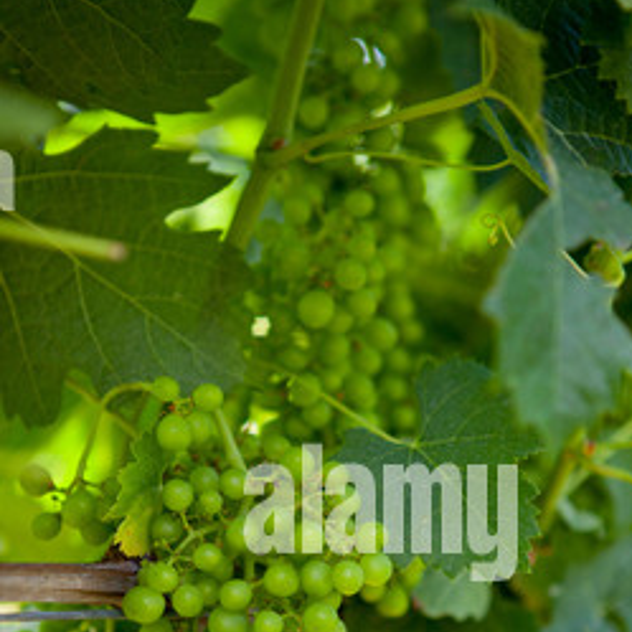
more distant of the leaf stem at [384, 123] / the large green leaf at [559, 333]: leaf stem
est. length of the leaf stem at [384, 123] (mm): 71
